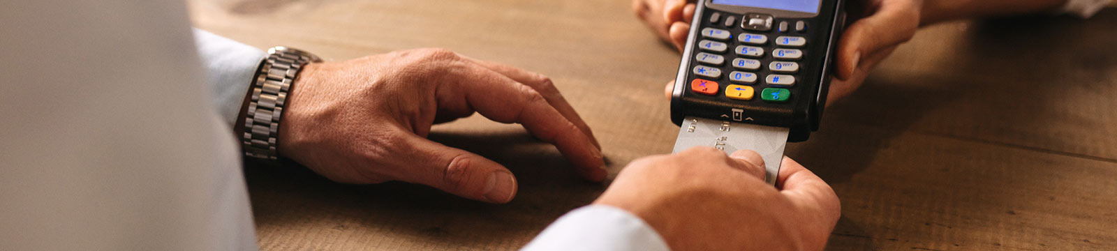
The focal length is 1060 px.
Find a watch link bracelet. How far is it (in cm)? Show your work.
Location: (271, 100)
Edge pixels: (251, 156), (288, 48)
Span in the image = √((288 − 251)² + (156 − 48)²) = 114 px
Physical span ≈ 6.6 cm
Distance from the camera = focal length × physical span ÷ span in the image = 1060 × 6.6 ÷ 114 = 61.4 cm
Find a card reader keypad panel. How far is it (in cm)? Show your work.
Location: (754, 61)
Edge pixels: (690, 61), (820, 64)
Span in the image = √((820 − 690)² + (64 − 61)²) = 130 px
Physical span ≈ 7.2 cm
Distance from the camera = focal length × physical span ÷ span in the image = 1060 × 7.2 ÷ 130 = 58.7 cm
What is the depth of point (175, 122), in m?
0.374
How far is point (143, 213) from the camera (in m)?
0.382
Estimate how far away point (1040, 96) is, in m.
0.673
